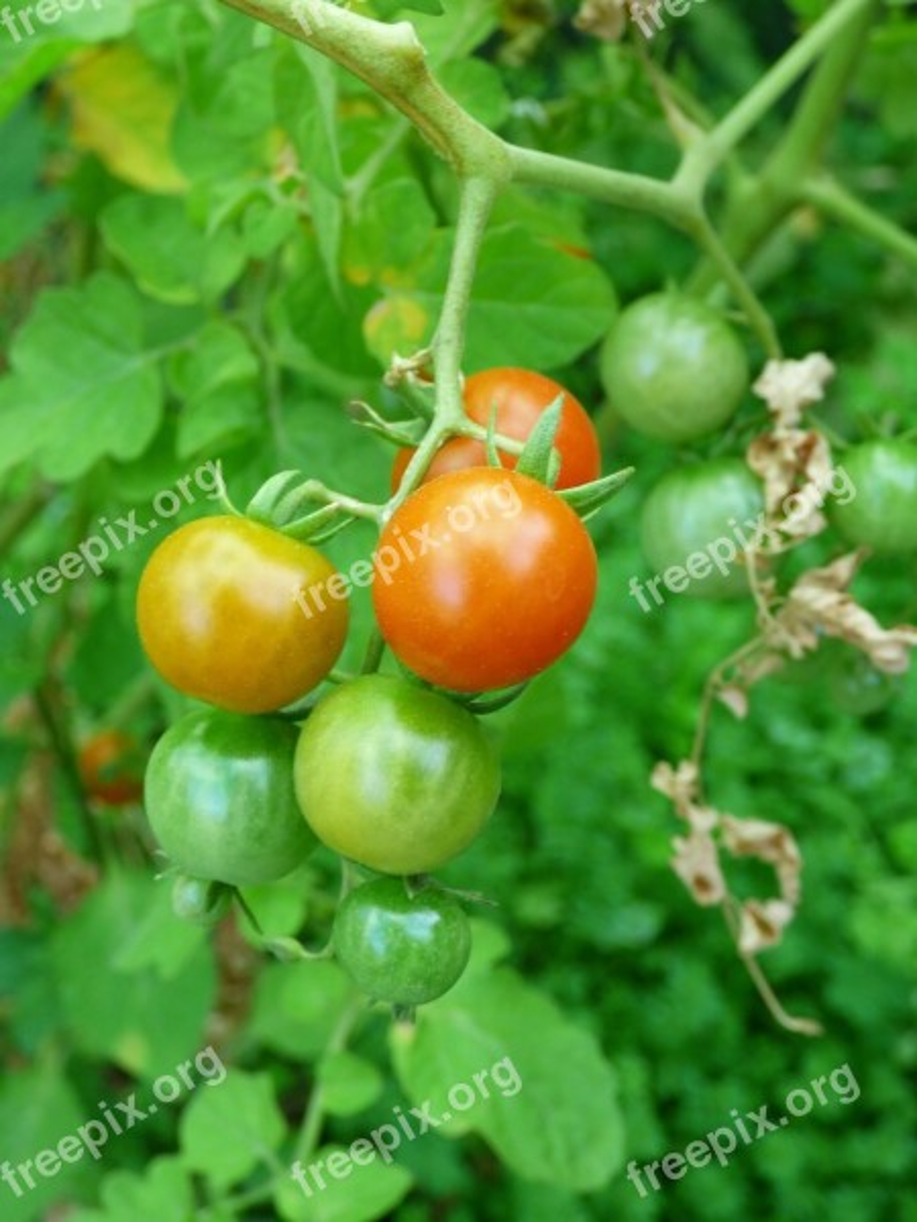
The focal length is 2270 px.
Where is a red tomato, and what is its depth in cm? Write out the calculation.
Position in the image: (483, 579)
Endpoints: (398, 656), (567, 506)
Apparent size = sqrt((567 - 398)^2 + (656 - 506)^2) = 226 px
Physical size ≈ 2.7 cm
Depth = focal length * physical size / apparent size = 2270 * 2.7 / 226 = 27.1 cm
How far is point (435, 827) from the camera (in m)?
0.28
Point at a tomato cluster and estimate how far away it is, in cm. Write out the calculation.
Position in the image: (369, 730)
Endpoints: (217, 919), (547, 381)
Apparent size = sqrt((547 - 217)^2 + (919 - 381)^2) = 631 px
Physical size ≈ 7.9 cm
Depth = focal length * physical size / apparent size = 2270 * 7.9 / 631 = 28.4 cm
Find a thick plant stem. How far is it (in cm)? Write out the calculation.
Position in the image: (453, 332)
Endpoints: (392, 512), (481, 178)
Apparent size = sqrt((481 - 392)^2 + (512 - 178)^2) = 346 px
Physical size ≈ 4.4 cm
Depth = focal length * physical size / apparent size = 2270 * 4.4 / 346 = 28.9 cm
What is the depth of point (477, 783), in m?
0.28
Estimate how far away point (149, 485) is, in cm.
41.4
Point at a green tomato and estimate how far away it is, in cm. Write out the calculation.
Position in the image: (394, 774)
Endpoints: (306, 721), (481, 827)
Apparent size = sqrt((481 - 306)^2 + (827 - 721)^2) = 205 px
Physical size ≈ 2.5 cm
Depth = focal length * physical size / apparent size = 2270 * 2.5 / 205 = 27.7 cm
